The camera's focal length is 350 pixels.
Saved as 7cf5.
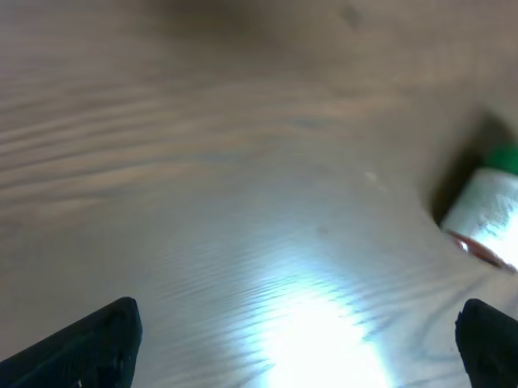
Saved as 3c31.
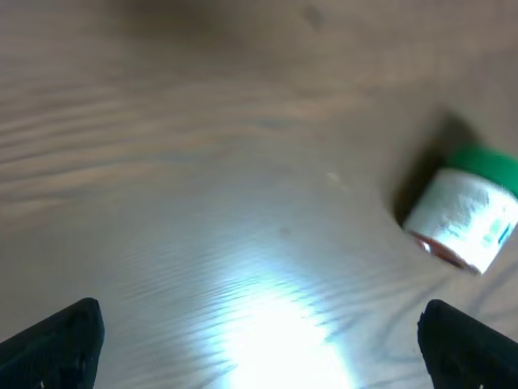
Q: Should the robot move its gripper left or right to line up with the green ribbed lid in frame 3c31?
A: right
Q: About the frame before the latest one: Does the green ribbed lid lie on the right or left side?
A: right
